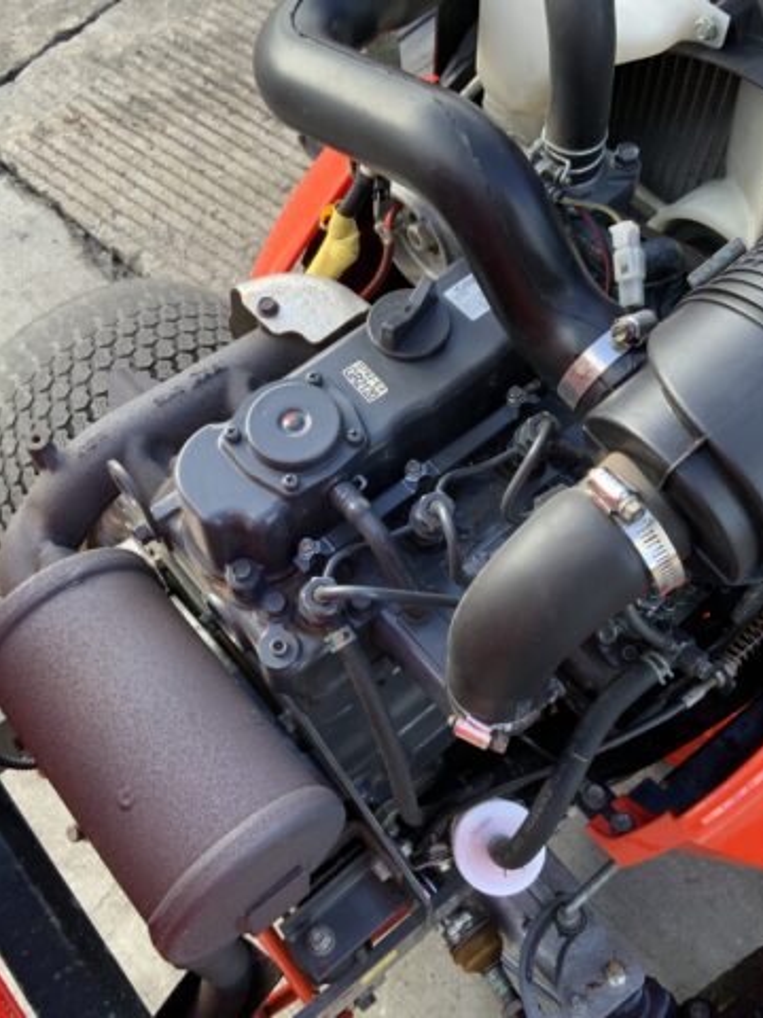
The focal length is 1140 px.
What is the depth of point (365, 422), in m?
0.595
